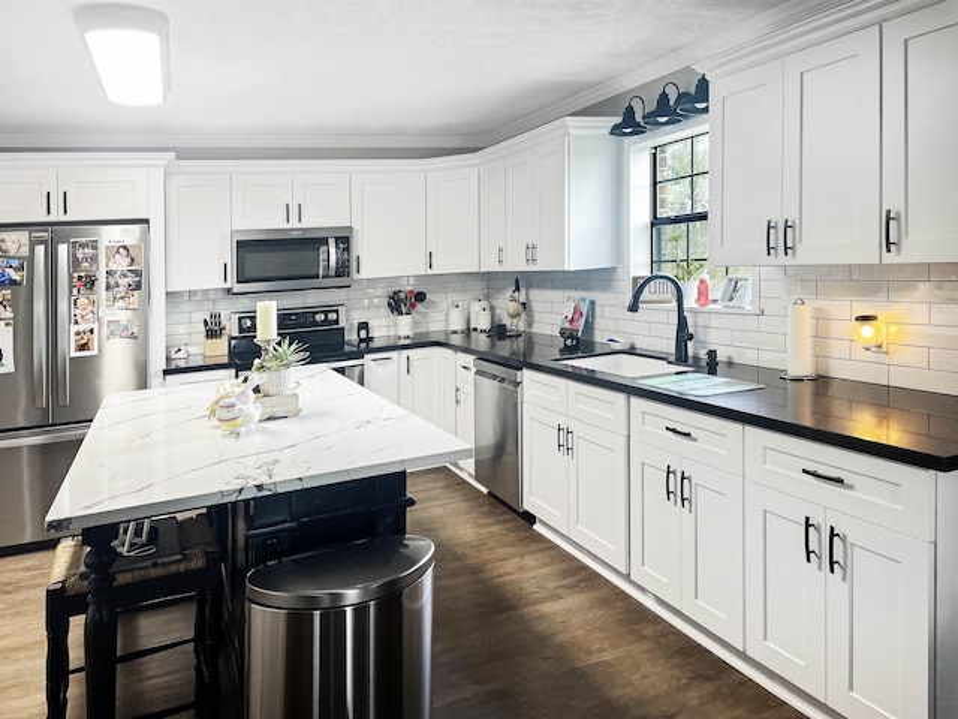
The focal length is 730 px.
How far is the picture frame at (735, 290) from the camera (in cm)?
357.0
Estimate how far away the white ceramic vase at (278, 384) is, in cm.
272.1
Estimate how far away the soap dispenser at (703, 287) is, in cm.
377.1
